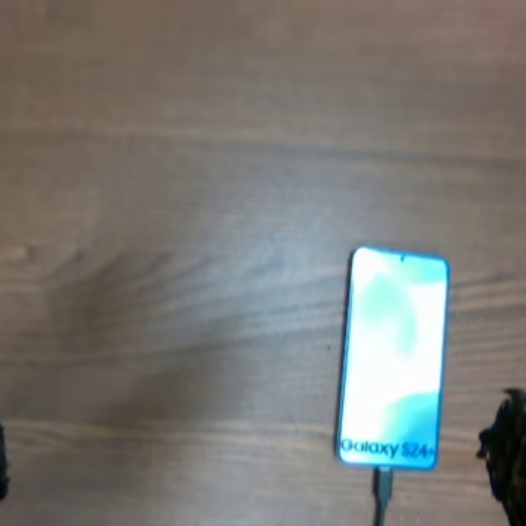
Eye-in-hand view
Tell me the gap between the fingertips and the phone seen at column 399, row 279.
approx. 11.4 inches

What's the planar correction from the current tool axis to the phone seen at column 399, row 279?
right: 4.9 inches / down: 3.7 inches

